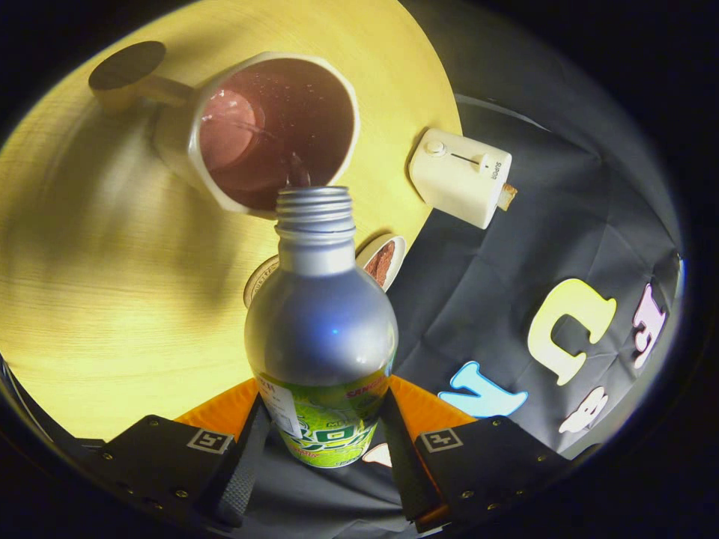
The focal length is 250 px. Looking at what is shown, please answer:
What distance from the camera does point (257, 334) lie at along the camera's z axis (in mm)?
80

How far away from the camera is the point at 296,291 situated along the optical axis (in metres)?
0.079

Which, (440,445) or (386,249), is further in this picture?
(386,249)

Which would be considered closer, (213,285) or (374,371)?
(374,371)

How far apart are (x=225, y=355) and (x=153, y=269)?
203 millimetres

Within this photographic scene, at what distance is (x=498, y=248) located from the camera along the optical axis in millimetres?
646

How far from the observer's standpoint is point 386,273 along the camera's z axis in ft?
1.859

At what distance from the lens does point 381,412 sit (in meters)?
0.113

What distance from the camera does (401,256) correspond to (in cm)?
59.4

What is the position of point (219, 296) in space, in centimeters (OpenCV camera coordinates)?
(-15.9, 3.4, 24.7)

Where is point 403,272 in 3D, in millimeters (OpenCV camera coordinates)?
(134, 11, 739)

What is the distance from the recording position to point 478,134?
0.697m

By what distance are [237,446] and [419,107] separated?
21.27 inches

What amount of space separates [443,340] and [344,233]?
673 millimetres

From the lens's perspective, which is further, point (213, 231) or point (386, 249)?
point (386, 249)

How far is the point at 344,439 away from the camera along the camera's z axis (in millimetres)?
98

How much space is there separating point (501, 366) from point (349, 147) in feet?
2.389
